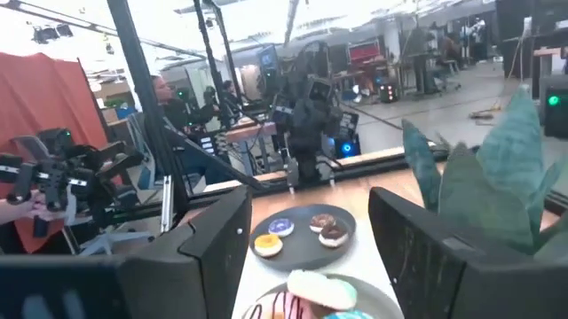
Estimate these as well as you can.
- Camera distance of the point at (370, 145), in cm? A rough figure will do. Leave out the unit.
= 371
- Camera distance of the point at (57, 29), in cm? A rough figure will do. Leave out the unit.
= 336
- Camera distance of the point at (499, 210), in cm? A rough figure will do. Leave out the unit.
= 16
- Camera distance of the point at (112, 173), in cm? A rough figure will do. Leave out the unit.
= 87
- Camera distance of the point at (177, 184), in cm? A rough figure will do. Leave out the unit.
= 76
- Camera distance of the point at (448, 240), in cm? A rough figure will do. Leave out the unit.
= 7
